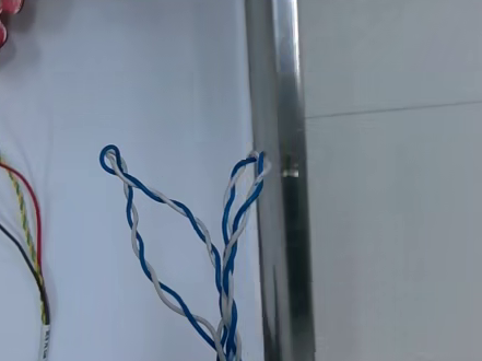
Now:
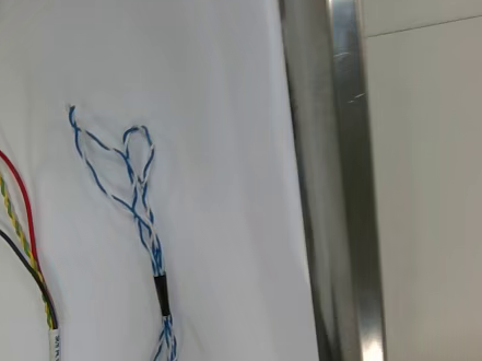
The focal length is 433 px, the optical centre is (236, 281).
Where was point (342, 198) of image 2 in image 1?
[284, 242]
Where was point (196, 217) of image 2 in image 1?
[171, 245]
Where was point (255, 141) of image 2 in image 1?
[224, 190]
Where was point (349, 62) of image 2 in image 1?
[292, 138]
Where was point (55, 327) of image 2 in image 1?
[47, 323]
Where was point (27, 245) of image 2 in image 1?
[34, 253]
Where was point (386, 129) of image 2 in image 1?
[333, 191]
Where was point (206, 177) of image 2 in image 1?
[182, 214]
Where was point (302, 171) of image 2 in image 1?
[261, 217]
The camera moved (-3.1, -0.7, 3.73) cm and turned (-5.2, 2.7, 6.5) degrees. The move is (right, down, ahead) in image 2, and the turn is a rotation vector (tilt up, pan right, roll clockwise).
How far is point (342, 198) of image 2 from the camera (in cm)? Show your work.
Same point in image 1: (284, 242)
Lens distortion: small
Corrected for the turn = (284, 242) rotated by (5.2, -2.7, -6.5) degrees = (257, 198)
Shift in x = 257 - 342 = -85 px
Pixels from centre = 257 - 236 = 21 px
Depth = (focal length * move right - pixels from centre * move ahead) / shift = (433 * (-3.1) - 21 * 3.73) / (-85) = (-1342.3 - 78.33) / (-85) = -1420.63 / (-85) = 16.7 cm
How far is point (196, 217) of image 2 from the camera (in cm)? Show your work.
Same point in image 1: (171, 245)
Lens distortion: small
Corrected for the turn = (171, 245) rotated by (5.2, -2.7, -6.5) degrees = (143, 214)
Shift in x = 143 - 196 = -53 px
Pixels from centre = 143 - 236 = -93 px
Depth = (focal length * move right - pixels from centre * move ahead) / shift = (433 * (-3.1) - (-93) * 3.73) / (-53) = (-1342.3 - (-346.89)) / (-53) = -995.41 / (-53) = 18.8 cm
